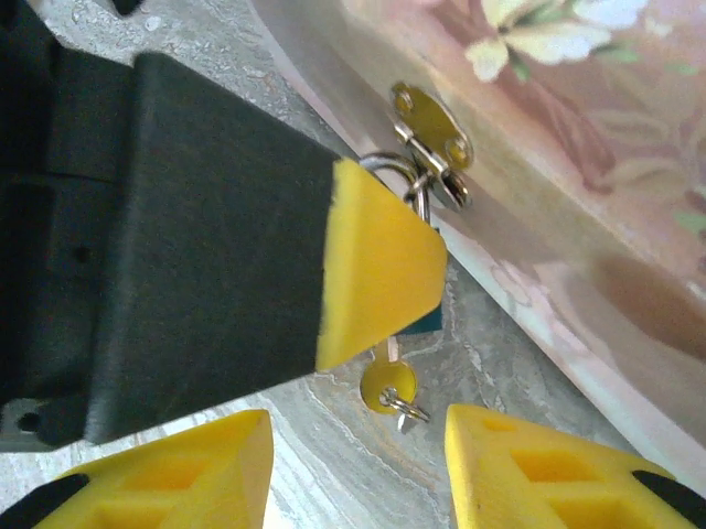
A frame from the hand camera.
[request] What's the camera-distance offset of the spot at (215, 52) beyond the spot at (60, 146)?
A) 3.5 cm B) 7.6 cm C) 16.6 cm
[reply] C
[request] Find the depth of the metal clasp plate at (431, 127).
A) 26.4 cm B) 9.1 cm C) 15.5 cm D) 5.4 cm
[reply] B
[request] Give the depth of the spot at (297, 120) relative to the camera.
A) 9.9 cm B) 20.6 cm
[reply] B
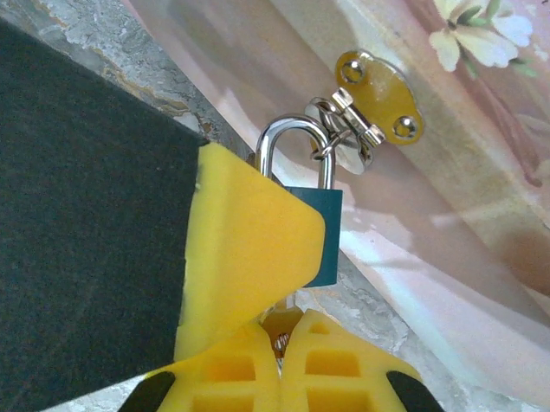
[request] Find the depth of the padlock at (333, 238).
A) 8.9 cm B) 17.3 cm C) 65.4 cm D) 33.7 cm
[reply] A
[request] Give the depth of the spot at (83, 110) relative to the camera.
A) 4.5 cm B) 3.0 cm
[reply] A
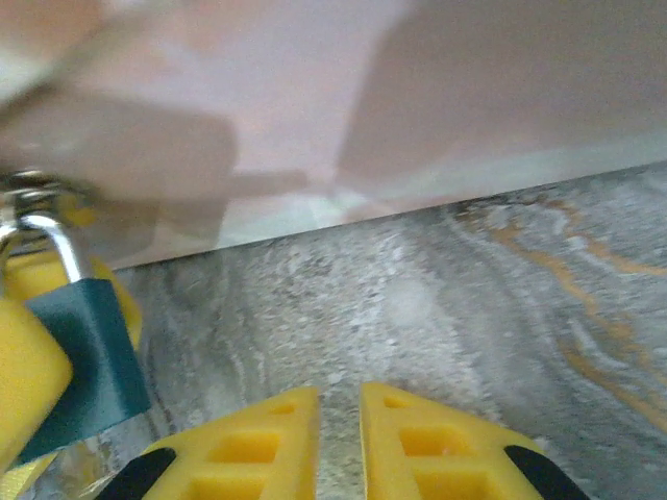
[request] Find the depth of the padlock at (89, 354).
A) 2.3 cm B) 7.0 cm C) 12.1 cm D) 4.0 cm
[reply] B
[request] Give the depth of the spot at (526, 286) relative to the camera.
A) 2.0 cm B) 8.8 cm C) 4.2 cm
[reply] B
